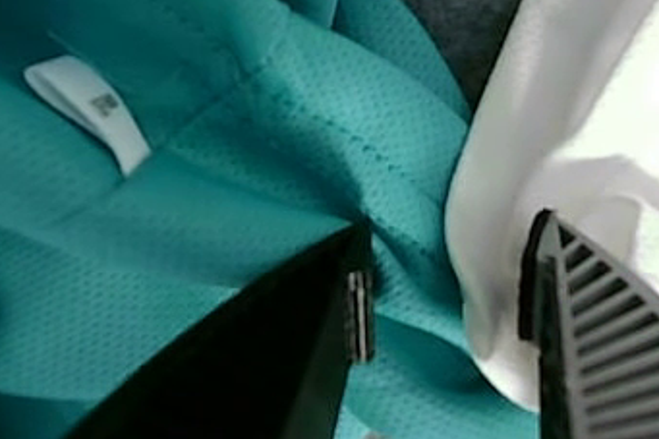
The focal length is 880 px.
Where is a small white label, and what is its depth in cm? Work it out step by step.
Position in the image: (64, 84)
Edges: (44, 62), (146, 156)
Span in pixels = sqrt((146 - 44)**2 + (156 - 62)**2) = 139 px
Real span ~ 1.7 cm
Distance = focal length * real span / span in pixels = 880 * 1.7 / 139 = 10.8 cm
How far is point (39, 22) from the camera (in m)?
0.111
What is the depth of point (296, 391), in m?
0.096
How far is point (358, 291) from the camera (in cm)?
12.0
